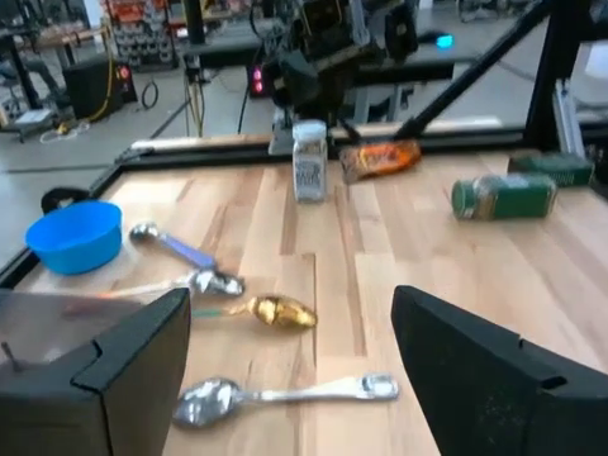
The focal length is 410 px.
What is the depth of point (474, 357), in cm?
7.3
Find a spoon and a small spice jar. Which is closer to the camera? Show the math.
Spoon: at (146, 229), depth ~ 55.4 cm
Small spice jar: at (514, 195), depth ~ 48.6 cm
Compare the depths: 48.6 < 55.4
Closer: small spice jar
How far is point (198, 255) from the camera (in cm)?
49.6
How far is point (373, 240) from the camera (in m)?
0.495
